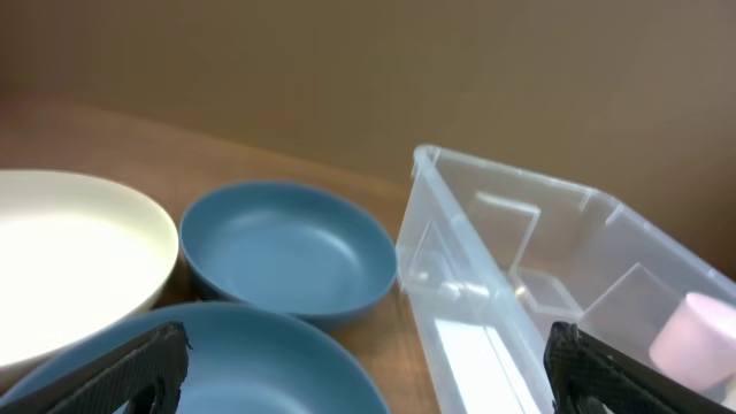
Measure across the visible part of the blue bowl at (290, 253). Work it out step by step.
Real span ≈ 18.9 cm
Edges: (180, 223), (394, 278)
Span in the image = √((394 − 180)² + (278 − 223)²) = 221 px
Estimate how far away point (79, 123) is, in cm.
49.6
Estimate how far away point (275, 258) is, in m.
0.377
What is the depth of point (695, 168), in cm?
64.6
